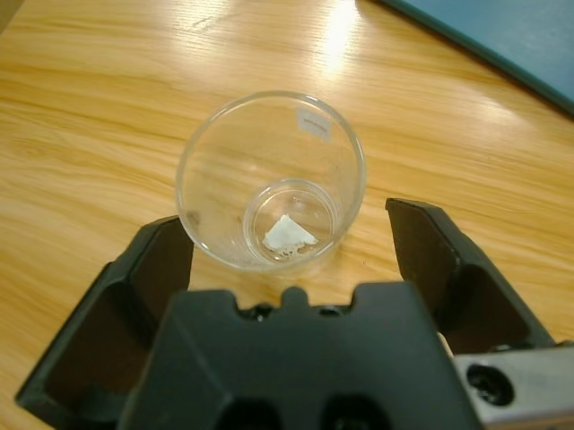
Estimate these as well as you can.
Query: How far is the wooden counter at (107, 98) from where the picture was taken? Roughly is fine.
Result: 23 centimeters
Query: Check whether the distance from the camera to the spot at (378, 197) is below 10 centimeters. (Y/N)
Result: N
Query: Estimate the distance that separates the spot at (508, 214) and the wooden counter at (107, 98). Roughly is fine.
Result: 32 centimeters
